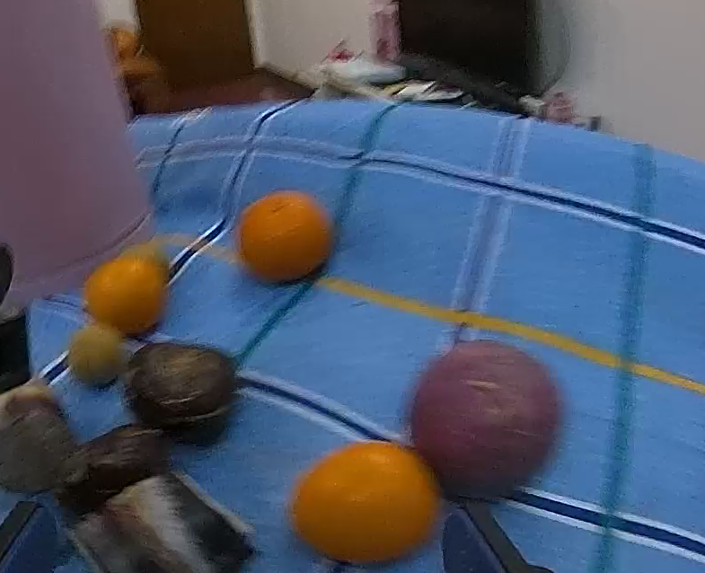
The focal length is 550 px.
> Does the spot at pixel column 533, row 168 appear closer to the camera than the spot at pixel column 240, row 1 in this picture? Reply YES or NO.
YES
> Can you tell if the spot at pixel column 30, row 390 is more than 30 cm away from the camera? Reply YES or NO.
NO
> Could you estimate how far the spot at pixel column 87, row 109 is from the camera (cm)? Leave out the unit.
25.9
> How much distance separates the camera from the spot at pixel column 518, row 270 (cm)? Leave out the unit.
25.3
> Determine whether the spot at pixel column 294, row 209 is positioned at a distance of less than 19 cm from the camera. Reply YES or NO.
NO
